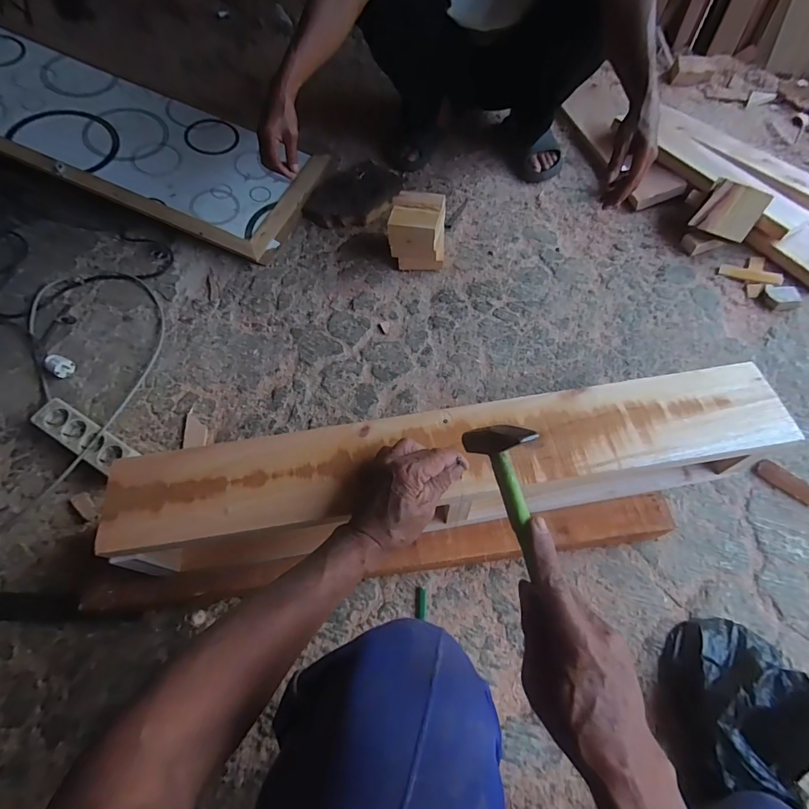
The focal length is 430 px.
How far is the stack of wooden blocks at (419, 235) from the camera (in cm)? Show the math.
Edge pixels: (415, 191), (415, 270)
Physical span ≈ 17.0 cm
Apparent span = 270 - 191 = 79 px
Depth = focal length · physical span / apparent span = 430 · 17.0 / 79 = 92.5 cm
